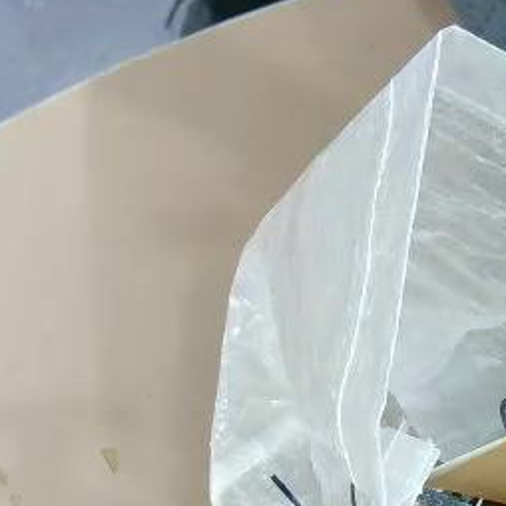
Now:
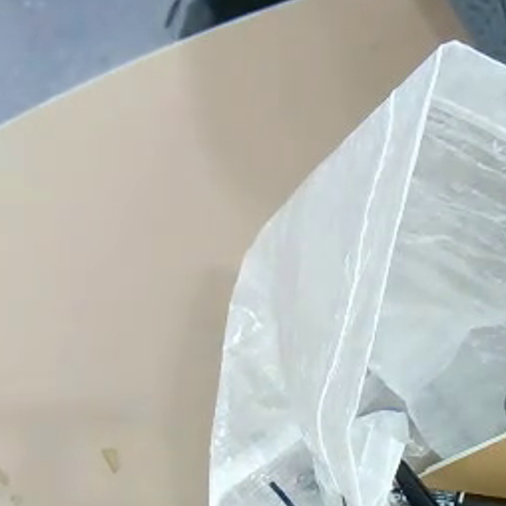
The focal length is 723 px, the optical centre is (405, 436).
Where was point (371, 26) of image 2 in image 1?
[371, 25]
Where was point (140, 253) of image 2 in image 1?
[138, 252]
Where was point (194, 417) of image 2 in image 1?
[192, 416]
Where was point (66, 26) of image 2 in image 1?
[66, 26]
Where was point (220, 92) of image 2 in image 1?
[219, 90]
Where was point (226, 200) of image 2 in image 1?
[224, 198]
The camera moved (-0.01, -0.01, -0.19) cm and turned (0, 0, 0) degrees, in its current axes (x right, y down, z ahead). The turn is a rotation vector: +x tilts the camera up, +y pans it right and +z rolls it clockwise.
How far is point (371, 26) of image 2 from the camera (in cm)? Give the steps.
Same point in image 1: (371, 25)
Lens distortion: too large to triangulate
Depth by eye ≈ 37.6 cm
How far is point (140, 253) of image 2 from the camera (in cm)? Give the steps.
Same point in image 1: (138, 252)
Lens distortion: too large to triangulate
Depth by eye ≈ 34.7 cm
